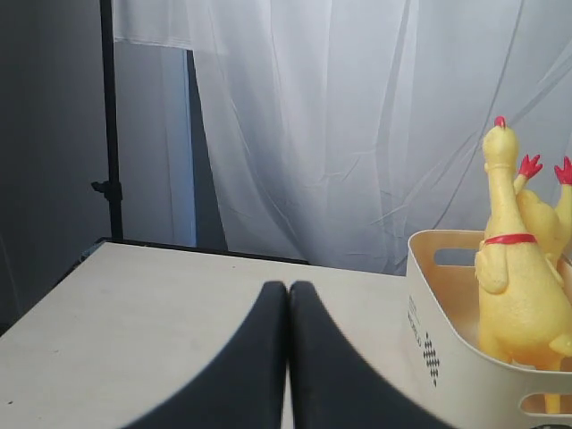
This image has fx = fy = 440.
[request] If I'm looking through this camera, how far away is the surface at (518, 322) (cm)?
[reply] 42.0 cm
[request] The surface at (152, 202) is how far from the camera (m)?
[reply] 1.185 m
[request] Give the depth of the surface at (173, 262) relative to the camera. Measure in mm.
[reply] 743 mm
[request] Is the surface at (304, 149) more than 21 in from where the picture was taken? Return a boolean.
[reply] true
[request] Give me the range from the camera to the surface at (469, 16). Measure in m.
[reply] 0.683 m
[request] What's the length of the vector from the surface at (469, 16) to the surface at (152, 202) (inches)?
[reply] 34.1 in
